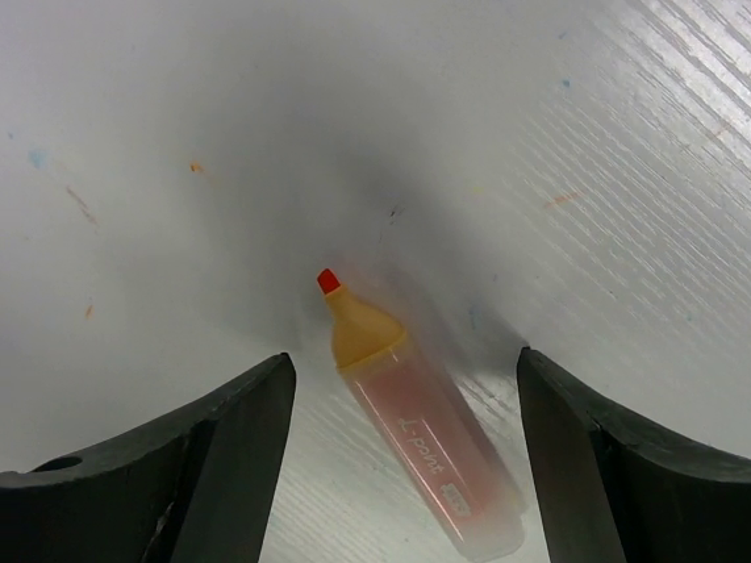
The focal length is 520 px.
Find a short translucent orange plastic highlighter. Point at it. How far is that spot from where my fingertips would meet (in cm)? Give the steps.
Where the fingertips would meet: pixel (405, 363), depth ~ 14.9 cm
Short translucent orange plastic highlighter: pixel (418, 430), depth ~ 15.6 cm
Forward = object depth - fingertip depth = 15.6 - 14.9 = 0.7 cm
Right of the fingertips ~ 0.4 cm
Down from the fingertips ~ 2.1 cm
Straight-line distance = sqrt(forward**2 + right**2 + down**2) = sqrt(0.7**2 + 0.4**2 + 2.1**2) = 2.2 cm
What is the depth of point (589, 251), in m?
0.14
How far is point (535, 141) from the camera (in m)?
0.13
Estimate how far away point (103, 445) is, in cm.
8.6
